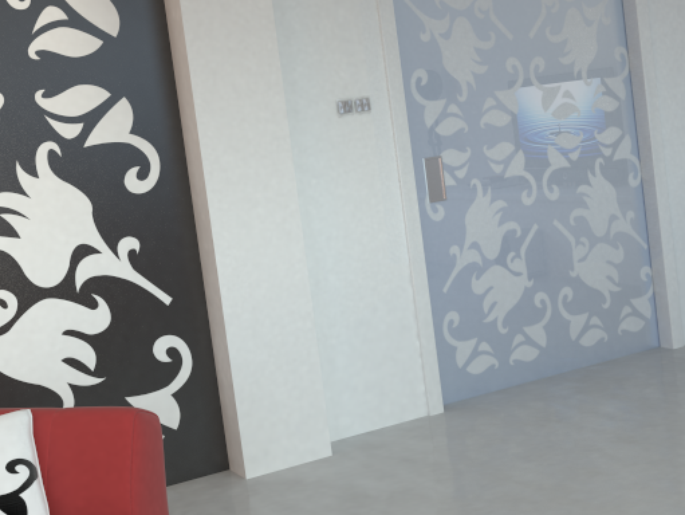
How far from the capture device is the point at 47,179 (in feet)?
16.0

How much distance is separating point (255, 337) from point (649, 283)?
2.40 metres

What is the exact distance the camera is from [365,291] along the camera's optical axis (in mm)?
5520

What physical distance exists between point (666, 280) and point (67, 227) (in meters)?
3.15

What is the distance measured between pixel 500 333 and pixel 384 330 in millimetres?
714

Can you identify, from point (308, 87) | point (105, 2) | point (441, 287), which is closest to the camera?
point (105, 2)

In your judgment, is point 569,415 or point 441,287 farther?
point 441,287

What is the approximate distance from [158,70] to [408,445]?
6.36 ft

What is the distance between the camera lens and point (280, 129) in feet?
16.7

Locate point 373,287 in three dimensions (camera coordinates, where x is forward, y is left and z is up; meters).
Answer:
(5.54, -0.15, -0.14)

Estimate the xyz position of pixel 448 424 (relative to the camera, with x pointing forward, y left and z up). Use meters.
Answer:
(5.49, -0.49, -0.77)

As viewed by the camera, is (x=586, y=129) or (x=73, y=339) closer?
(x=73, y=339)

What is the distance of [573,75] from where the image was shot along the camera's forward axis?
6.07m

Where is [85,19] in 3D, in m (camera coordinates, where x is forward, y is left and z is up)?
(4.91, 1.05, 0.97)

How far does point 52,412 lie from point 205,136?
1.60 metres

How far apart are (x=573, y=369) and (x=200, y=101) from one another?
249 centimetres

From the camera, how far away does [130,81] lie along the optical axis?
16.4ft

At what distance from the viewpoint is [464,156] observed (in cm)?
581

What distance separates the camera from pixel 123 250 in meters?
5.03

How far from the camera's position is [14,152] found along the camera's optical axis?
482 centimetres

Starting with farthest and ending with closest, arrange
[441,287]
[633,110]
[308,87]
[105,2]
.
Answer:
1. [633,110]
2. [441,287]
3. [308,87]
4. [105,2]

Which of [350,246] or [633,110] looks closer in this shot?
[350,246]

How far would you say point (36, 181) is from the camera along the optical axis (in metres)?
4.87
